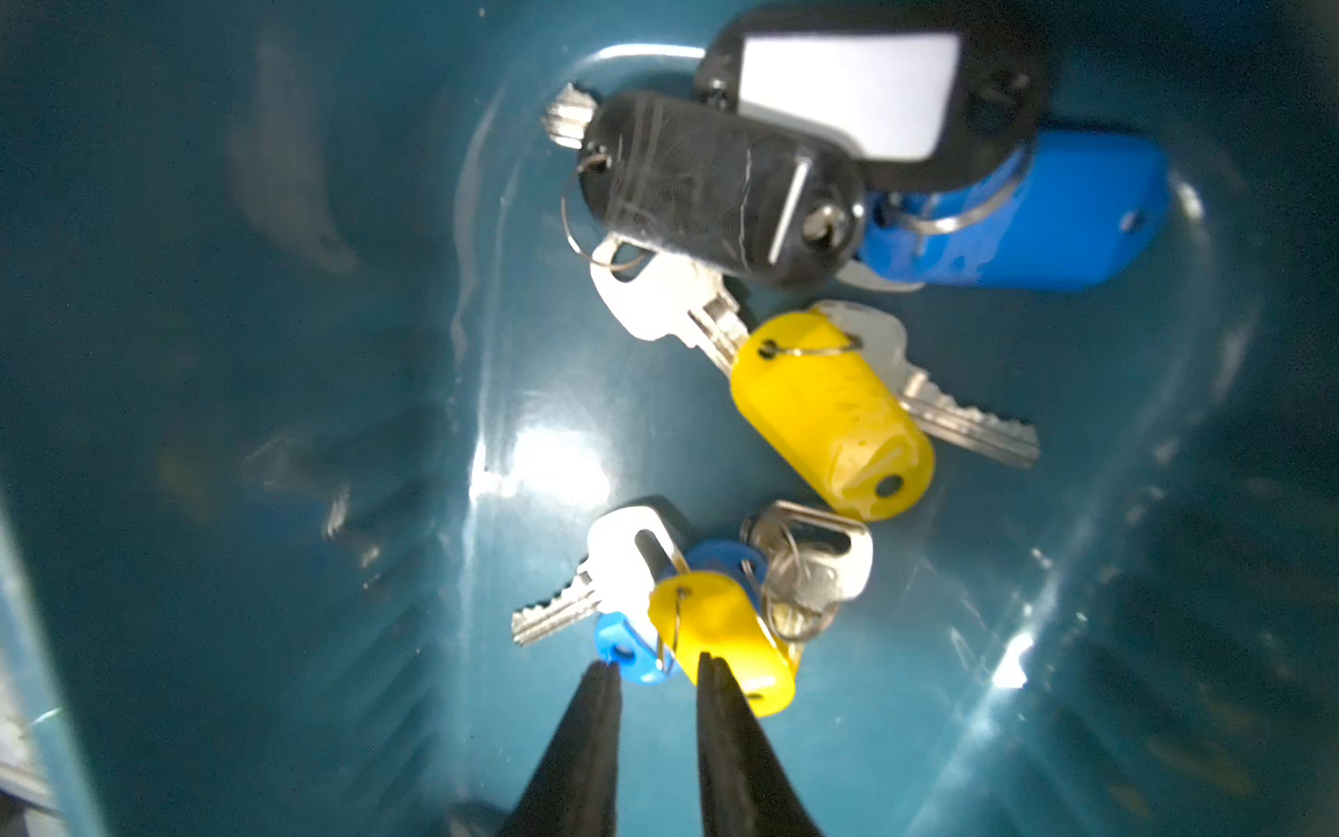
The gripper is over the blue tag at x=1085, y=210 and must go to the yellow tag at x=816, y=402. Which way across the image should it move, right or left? Left
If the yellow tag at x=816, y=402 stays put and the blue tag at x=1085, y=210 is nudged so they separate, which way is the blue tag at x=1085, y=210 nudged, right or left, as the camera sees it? Right
